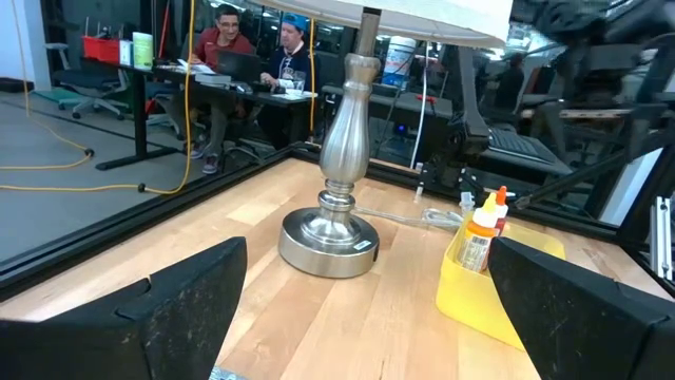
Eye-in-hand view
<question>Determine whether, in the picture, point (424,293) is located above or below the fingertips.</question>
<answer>Point (424,293) appears below the fingertips in the picture.</answer>
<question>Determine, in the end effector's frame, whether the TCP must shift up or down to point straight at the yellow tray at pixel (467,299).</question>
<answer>You'd move down.</answer>
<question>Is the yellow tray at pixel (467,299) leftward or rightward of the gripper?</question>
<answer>From what I can see, right.</answer>
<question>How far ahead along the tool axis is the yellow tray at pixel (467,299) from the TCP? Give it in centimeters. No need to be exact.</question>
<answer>21 centimeters in the pointing direction.</answer>
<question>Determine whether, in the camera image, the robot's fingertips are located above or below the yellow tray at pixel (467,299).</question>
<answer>The robot's fingertips appear above the yellow tray at pixel (467,299) in the camera image.</answer>
